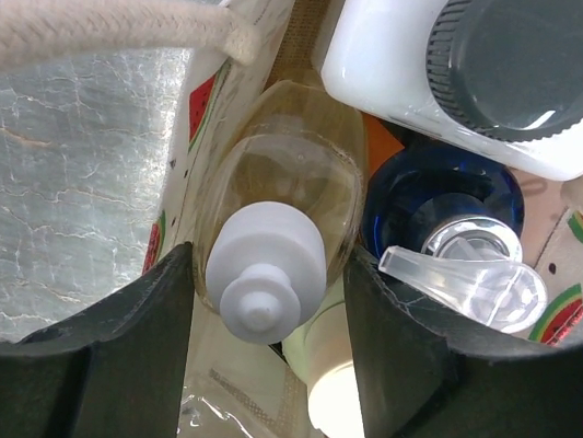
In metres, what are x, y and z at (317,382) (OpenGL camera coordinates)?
(0.009, -0.056, -0.148)

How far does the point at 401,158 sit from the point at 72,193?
24.0cm

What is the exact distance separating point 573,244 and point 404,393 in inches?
4.10

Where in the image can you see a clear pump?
(489,285)

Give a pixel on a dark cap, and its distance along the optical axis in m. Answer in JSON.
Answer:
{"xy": [473, 57], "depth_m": 0.084}

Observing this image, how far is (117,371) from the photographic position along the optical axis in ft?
0.229

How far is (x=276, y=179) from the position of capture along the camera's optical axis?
0.438 feet

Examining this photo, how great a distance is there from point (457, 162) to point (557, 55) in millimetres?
61

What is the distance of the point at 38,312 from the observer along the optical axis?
1.094ft

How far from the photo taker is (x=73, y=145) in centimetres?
27.9

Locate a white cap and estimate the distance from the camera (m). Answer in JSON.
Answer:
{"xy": [266, 265], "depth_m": 0.111}

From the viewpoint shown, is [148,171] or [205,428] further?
[148,171]

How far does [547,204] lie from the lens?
16.1 centimetres

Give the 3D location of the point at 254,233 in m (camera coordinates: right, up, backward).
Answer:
(-0.010, -0.004, -0.112)

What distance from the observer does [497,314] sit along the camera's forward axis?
11.4cm

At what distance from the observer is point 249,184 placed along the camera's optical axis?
0.134 metres

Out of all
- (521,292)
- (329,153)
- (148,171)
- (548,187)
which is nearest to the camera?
(521,292)

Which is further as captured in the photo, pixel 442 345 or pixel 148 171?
pixel 148 171

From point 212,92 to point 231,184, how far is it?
0.096 feet

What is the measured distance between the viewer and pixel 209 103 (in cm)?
13.4
